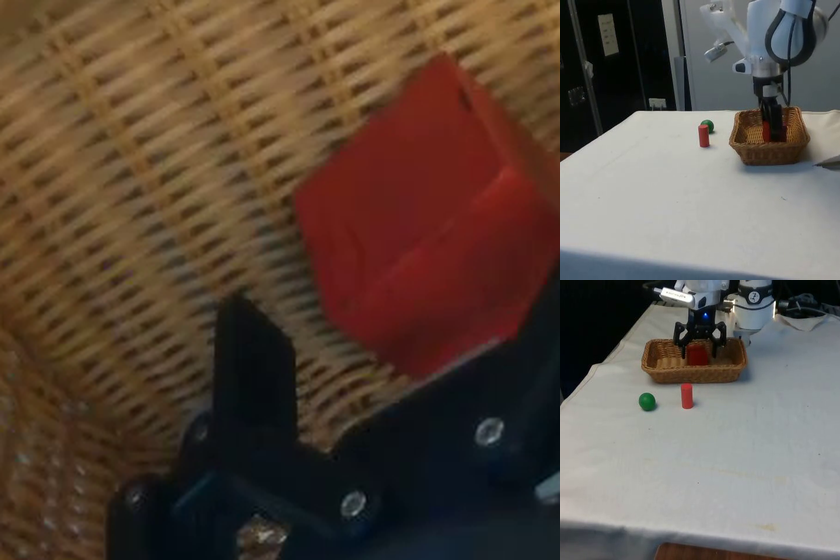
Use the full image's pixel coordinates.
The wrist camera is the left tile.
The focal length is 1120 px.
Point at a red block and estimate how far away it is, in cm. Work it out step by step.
Position in the image: (427, 226)
Edge pixels: (338, 326), (528, 137)
Size in pixels = √((528 − 338)² + (326 − 137)²) = 268 px
True size ≈ 6.1 cm
Depth = focal length × true size ÷ size in pixels = 1120 × 6.1 ÷ 268 = 25.5 cm
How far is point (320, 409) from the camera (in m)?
0.327
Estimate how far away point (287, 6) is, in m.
0.251
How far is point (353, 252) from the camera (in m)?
0.252
